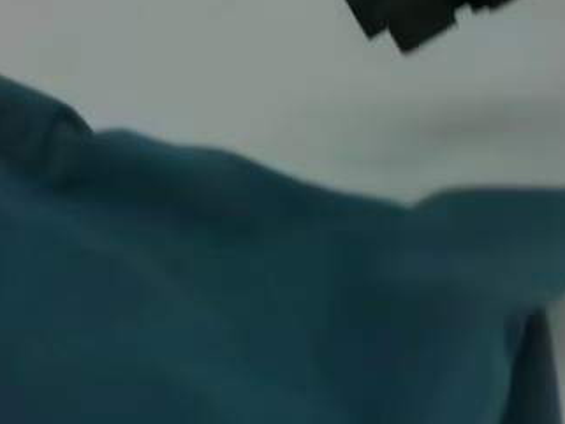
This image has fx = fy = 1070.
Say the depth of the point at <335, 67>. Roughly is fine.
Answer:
Roughly 61cm
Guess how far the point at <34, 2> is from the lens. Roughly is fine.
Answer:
Roughly 80cm
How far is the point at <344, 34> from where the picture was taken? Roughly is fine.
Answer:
Roughly 66cm
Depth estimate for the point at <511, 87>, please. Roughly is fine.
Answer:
Roughly 56cm
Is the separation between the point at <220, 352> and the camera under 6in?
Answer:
Nope
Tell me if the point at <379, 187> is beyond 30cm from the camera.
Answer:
Yep
